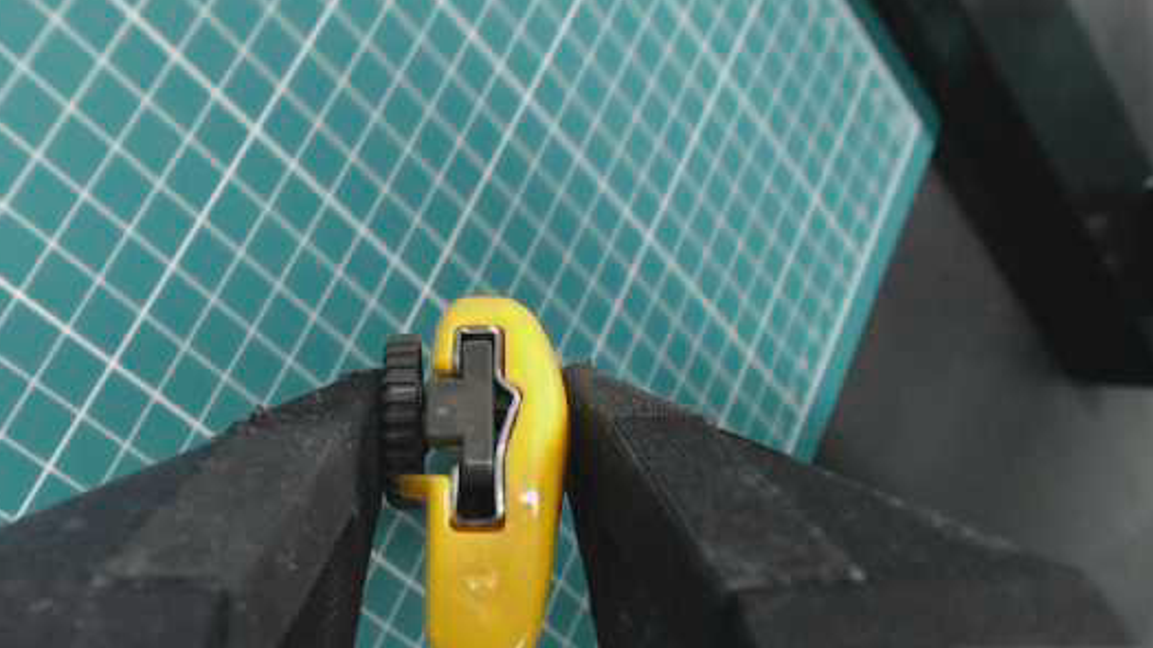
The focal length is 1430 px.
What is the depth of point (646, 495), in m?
0.11
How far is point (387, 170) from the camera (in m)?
0.24
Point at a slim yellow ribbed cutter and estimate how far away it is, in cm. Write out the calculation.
Position in the image: (493, 400)
Edges: (392, 484), (563, 484)
Size in pixels = 563 - 392 = 171 px
True size: about 1.7 cm
Distance = focal length * true size / size in pixels = 1430 * 1.7 / 171 = 14.2 cm
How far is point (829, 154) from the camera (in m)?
0.33
